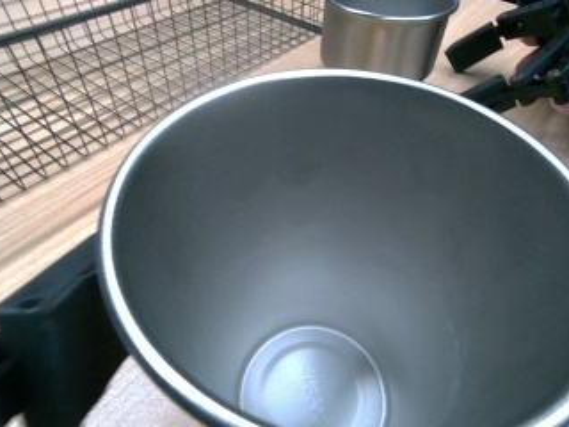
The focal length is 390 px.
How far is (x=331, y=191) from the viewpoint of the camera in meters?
0.11

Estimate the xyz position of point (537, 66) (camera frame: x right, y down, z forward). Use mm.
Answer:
(153, -88, 227)

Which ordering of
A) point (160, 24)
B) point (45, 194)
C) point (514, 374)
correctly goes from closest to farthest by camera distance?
point (514, 374)
point (45, 194)
point (160, 24)

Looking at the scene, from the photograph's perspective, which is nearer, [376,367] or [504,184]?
[504,184]

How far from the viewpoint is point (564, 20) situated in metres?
0.25

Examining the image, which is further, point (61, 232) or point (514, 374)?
point (61, 232)

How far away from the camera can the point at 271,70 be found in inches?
12.59

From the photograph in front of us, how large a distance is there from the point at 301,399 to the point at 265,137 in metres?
0.09

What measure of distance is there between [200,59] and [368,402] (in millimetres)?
296

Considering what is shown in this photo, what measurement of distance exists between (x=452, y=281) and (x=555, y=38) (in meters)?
0.22

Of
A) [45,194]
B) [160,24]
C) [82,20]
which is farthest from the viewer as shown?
[160,24]

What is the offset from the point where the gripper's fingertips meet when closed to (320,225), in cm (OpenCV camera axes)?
(-0.1, -0.3, 1.0)

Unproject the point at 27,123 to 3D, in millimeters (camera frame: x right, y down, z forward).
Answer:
(-174, -61, 261)

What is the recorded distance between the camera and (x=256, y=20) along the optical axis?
0.39 m

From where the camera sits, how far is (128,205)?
0.06 m

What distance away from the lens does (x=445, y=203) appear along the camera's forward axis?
9.9cm

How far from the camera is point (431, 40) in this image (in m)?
0.21

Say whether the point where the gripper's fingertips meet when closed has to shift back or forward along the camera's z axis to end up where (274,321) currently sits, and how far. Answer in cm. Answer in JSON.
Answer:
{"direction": "forward", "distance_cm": 2.7}

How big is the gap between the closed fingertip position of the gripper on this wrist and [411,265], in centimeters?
2.7

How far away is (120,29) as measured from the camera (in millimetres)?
368

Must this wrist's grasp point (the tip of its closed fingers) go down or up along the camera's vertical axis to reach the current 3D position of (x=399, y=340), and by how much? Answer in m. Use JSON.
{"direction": "down", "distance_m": 0.035}

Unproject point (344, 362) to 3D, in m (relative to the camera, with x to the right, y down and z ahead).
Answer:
(0.022, 0.054, 0.139)

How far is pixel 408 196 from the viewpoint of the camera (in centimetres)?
10.6

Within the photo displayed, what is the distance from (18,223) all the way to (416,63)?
0.23m

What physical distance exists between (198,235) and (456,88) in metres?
0.29

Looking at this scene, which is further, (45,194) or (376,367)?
(45,194)
